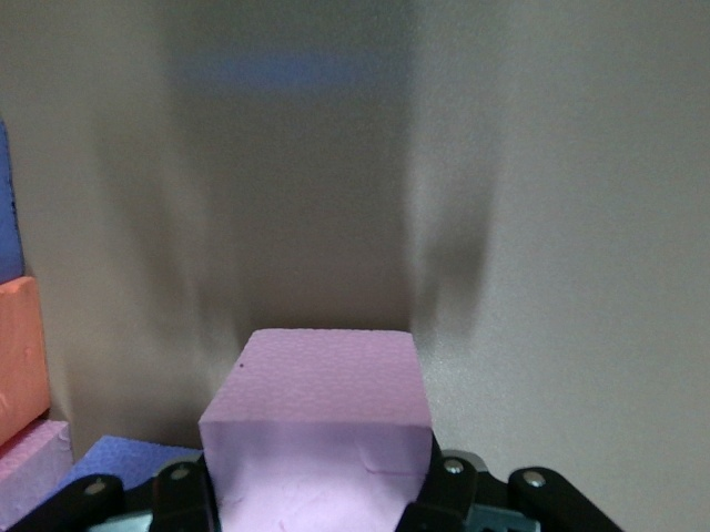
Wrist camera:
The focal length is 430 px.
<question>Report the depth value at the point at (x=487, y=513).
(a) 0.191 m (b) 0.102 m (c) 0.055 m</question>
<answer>b</answer>
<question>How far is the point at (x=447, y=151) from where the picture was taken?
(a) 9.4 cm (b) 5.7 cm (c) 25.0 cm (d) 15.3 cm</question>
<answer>d</answer>
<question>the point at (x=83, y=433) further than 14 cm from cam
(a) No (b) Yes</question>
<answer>b</answer>
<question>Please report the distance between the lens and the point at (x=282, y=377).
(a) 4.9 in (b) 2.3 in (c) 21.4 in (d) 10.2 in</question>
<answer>a</answer>
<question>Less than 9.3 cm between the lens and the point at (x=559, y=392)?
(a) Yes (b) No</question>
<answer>b</answer>
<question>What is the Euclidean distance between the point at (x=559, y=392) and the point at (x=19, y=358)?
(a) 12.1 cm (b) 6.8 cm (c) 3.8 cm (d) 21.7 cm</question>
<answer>d</answer>
